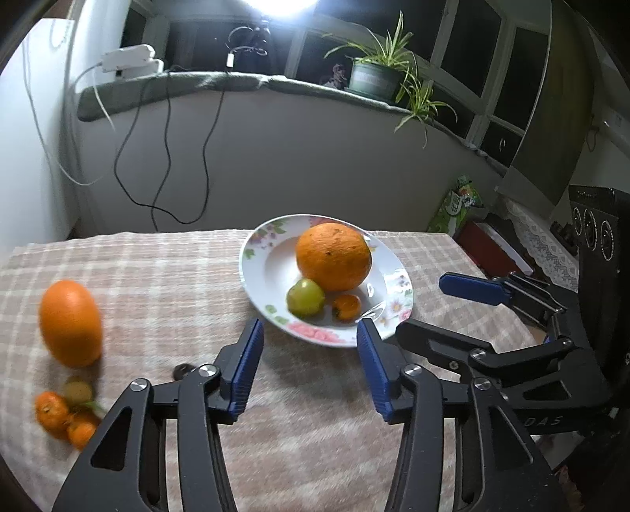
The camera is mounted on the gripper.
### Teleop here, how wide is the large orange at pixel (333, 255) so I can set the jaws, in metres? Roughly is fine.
The large orange at pixel (333, 255): about 0.07 metres.

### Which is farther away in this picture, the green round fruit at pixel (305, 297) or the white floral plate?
The white floral plate is more distant.

